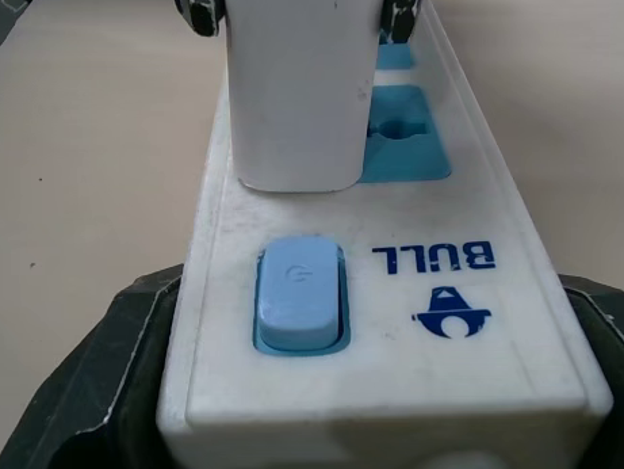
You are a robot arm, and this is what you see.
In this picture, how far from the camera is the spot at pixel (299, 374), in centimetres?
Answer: 6.5
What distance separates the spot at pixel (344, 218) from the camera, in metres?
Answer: 0.085
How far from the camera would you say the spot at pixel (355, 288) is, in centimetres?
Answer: 7.5
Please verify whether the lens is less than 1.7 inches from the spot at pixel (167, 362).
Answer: no
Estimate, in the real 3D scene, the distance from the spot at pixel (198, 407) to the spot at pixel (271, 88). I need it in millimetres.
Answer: 46
